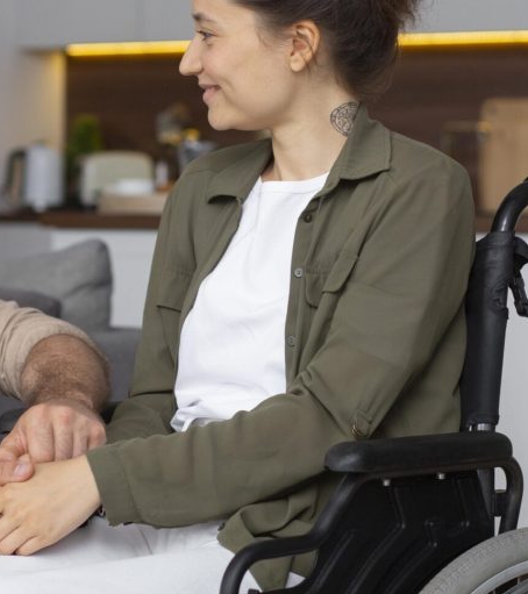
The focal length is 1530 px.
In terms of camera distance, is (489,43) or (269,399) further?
(489,43)

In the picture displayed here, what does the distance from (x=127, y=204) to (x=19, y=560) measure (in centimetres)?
333

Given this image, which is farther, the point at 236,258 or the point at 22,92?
the point at 22,92

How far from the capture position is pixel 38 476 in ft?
5.08

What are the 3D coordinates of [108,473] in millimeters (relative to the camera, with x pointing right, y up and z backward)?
(-156, -178, -1540)

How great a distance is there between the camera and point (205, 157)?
1927mm

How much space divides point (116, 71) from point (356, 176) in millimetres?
4362

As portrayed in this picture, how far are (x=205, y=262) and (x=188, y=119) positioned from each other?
4061mm

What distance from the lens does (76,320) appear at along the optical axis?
3.11 meters

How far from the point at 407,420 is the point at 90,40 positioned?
4.11 m

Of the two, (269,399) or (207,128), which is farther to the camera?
(207,128)

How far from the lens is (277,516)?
1.60m

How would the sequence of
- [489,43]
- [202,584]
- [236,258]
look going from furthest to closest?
[489,43]
[236,258]
[202,584]

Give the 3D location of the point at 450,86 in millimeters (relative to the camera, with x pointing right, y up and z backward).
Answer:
(662, 747, -5434)

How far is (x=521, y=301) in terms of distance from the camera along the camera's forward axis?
68.1 inches

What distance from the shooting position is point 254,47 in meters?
1.75

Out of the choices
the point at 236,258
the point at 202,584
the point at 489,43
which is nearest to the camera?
the point at 202,584

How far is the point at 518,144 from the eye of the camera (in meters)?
5.16

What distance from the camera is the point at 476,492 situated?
1.66 m

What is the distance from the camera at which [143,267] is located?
14.6ft

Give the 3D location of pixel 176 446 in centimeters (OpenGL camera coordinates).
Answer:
(-9, -15, -155)

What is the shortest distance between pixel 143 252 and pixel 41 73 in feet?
5.56

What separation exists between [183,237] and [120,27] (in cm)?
377
